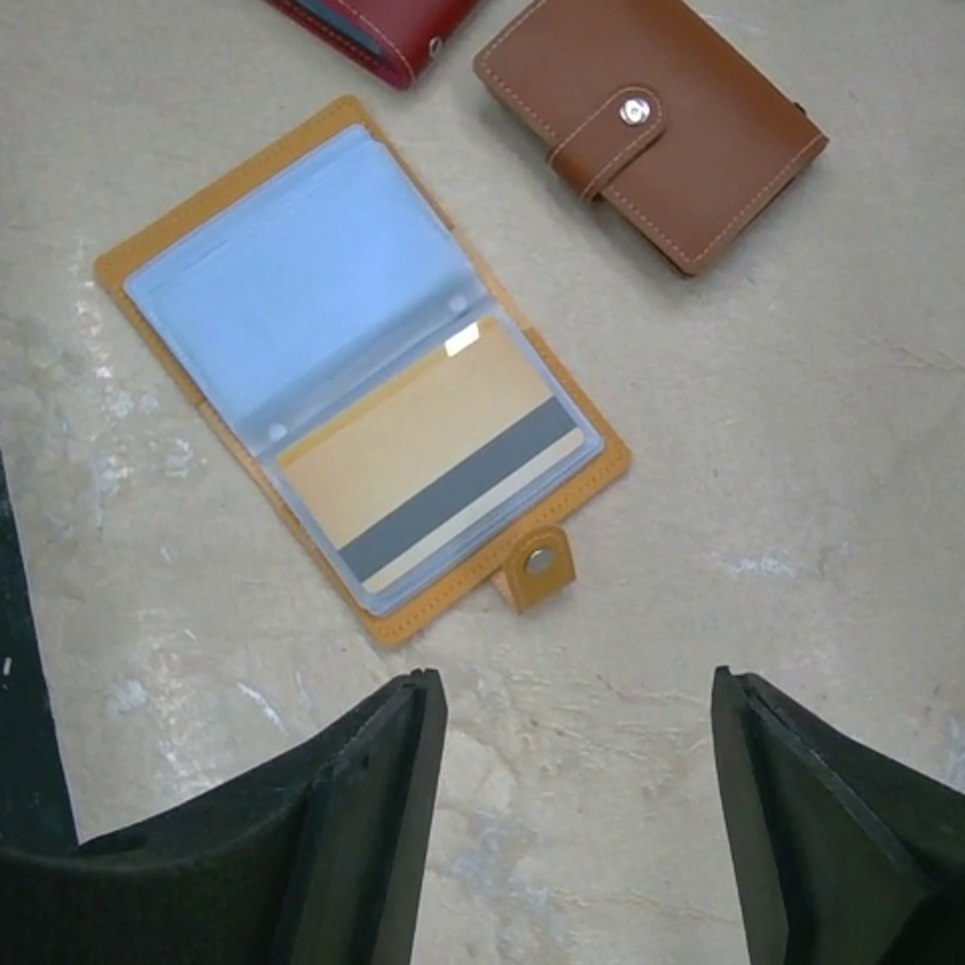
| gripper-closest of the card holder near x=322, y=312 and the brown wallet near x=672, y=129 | card holder |
